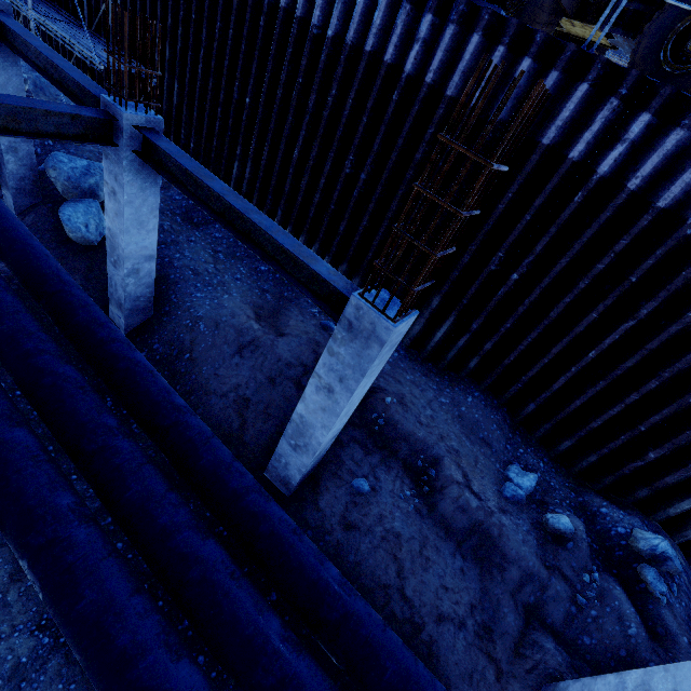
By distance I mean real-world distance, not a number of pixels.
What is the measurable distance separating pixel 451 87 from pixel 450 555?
323 inches

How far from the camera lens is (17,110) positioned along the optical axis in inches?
169

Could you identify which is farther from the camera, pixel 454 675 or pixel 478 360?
pixel 478 360

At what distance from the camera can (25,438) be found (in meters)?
4.10

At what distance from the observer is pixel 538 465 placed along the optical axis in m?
7.18

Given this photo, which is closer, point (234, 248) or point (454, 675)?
point (454, 675)

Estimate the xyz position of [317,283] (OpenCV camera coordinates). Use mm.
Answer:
(-342, -771, 4289)

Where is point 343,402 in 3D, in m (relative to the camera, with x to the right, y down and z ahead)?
(-0.02, 0.71, 4.35)

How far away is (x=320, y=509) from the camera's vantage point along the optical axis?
583 centimetres

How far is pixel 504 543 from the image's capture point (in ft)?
19.0

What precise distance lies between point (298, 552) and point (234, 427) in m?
3.01

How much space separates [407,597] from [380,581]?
458 mm

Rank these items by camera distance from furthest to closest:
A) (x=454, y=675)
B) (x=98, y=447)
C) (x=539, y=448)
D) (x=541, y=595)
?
(x=539, y=448)
(x=541, y=595)
(x=454, y=675)
(x=98, y=447)

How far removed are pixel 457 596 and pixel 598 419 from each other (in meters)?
4.31

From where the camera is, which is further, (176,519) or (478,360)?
(478,360)

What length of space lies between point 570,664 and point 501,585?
48.0 inches

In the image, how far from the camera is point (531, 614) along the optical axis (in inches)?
217

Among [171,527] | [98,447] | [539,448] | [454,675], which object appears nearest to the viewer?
[171,527]

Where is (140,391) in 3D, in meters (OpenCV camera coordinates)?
(-3.00, 0.67, 5.07)

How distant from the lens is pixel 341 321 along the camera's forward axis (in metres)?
3.93

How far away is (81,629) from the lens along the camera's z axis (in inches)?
126

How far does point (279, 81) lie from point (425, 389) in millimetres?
8194

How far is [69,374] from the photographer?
4.84 metres
